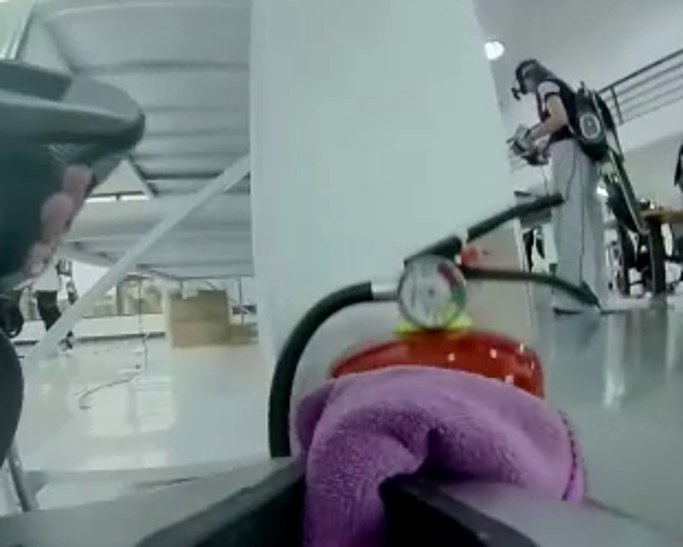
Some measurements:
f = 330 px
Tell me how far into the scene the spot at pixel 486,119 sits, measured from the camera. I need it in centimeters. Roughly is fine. 31 cm
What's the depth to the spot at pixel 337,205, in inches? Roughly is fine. 10 in
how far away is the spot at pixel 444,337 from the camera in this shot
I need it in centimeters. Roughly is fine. 16 cm
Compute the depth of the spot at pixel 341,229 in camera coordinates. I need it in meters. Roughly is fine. 0.25 m
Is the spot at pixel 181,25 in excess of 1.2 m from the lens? no
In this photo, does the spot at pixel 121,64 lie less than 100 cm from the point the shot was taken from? yes
